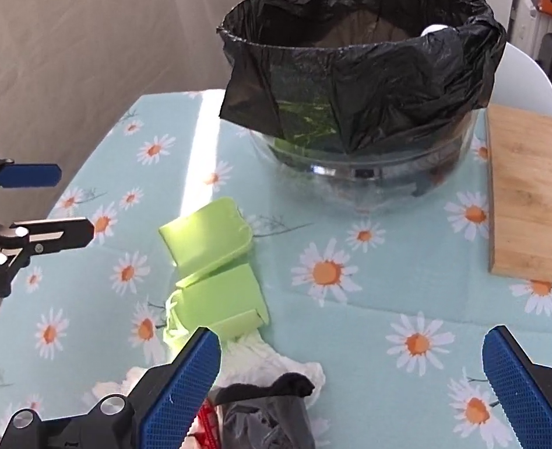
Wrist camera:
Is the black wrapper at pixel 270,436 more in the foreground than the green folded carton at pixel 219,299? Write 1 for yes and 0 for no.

1

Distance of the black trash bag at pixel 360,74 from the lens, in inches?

7.8 inches

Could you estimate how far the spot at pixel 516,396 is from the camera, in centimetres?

7.3 centimetres

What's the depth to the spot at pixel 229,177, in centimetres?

42.5 centimetres

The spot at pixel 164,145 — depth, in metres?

0.501 metres

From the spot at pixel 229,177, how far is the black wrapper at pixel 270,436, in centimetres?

29.7 centimetres

